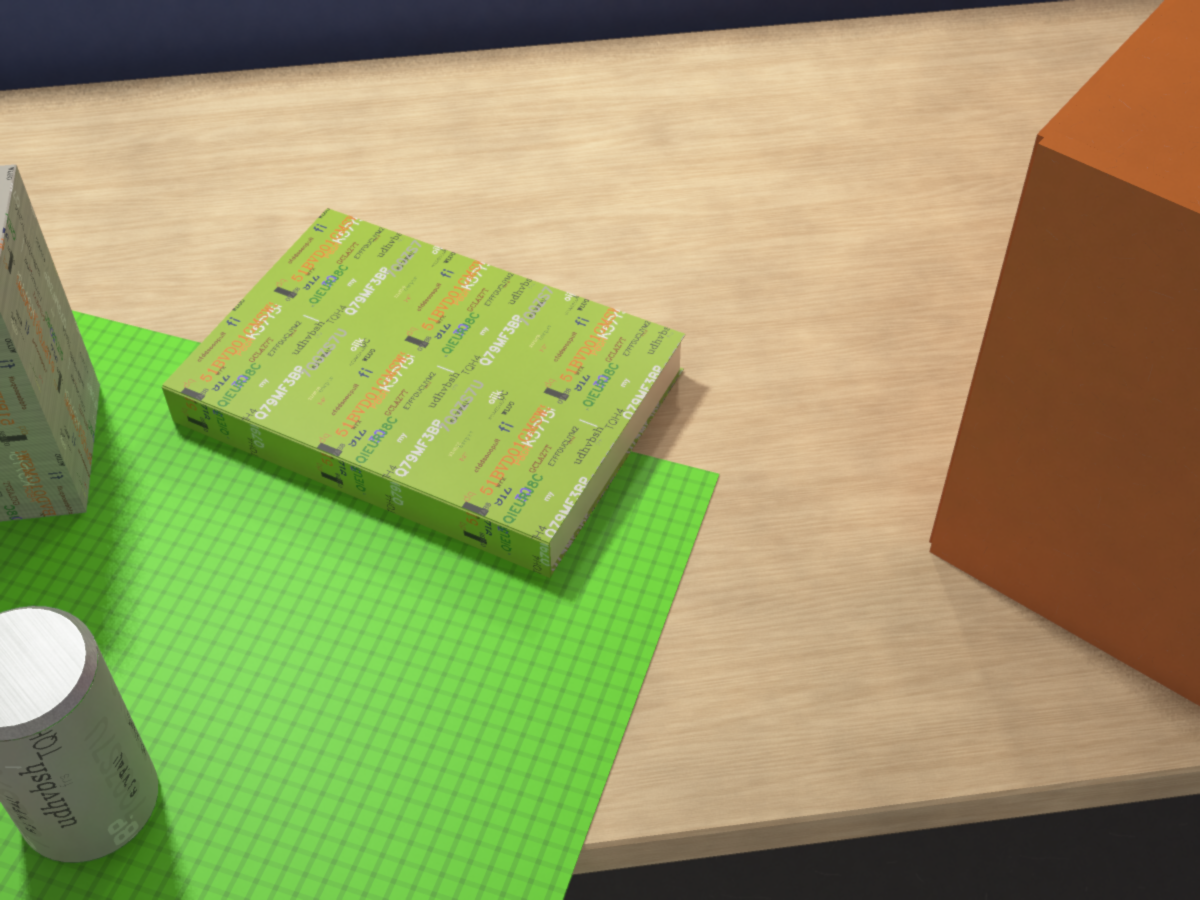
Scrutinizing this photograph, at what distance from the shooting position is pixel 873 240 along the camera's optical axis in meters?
0.990

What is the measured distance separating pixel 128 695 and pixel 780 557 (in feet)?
1.137

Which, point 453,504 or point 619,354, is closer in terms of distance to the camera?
point 453,504

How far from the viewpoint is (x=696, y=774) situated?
744 millimetres

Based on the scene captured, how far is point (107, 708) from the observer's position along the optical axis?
2.165 feet

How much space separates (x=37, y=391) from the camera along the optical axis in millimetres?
777

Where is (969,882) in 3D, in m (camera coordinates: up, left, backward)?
(-0.443, -0.378, -1.566)

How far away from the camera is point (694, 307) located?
951mm

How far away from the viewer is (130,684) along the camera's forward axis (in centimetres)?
77.7

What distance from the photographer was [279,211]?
1011mm

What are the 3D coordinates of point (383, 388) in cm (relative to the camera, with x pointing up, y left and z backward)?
(3.5, 12.2, -86.6)

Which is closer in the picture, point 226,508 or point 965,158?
point 226,508

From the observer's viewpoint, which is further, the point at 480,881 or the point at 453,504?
the point at 453,504

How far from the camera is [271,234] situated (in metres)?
0.997

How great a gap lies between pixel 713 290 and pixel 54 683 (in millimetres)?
483

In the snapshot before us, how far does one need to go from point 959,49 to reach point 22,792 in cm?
82.0

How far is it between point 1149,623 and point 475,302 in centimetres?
41.6

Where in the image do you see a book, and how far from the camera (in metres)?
(431, 386), 0.866 metres
